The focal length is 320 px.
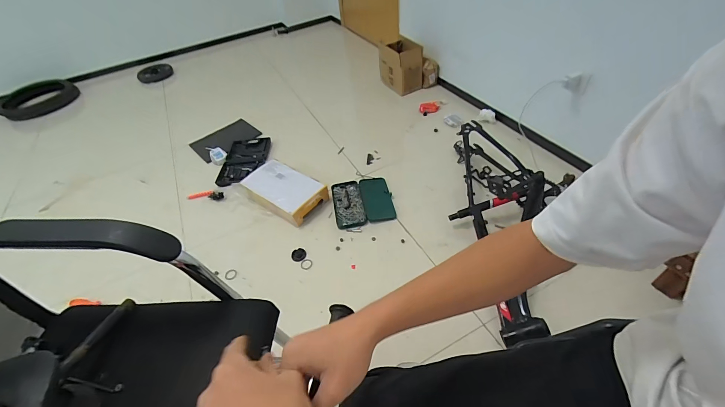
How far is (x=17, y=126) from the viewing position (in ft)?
6.509

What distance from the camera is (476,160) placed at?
1418mm

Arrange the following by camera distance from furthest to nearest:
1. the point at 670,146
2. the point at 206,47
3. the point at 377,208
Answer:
the point at 206,47 > the point at 377,208 > the point at 670,146

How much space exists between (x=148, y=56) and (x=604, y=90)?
2.682m

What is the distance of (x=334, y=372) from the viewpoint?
0.306 metres

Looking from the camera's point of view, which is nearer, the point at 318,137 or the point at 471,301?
the point at 471,301

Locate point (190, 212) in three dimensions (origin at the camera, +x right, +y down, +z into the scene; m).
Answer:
(-0.757, 0.041, 1.409)

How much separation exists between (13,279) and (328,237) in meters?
1.085

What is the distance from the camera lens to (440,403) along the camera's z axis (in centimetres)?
41.6

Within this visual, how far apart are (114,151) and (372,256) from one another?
170.5 cm

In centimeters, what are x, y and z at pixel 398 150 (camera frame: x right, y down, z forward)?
(17.6, -26.3, 157.7)

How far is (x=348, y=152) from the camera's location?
5.092 feet

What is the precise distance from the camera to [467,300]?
0.356m

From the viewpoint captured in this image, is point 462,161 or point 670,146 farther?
point 462,161

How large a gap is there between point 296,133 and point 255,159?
24.7 centimetres

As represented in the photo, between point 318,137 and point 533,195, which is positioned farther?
point 318,137

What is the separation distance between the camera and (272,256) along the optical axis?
1.203 meters

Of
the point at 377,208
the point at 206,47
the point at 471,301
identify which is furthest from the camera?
the point at 206,47

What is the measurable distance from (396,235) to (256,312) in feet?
2.324

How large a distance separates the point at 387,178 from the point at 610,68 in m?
0.936

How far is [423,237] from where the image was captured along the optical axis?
121.2cm

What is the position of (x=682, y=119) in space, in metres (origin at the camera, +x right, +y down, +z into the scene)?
(0.229, -0.060, 0.229)

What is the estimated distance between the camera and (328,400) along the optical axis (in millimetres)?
296
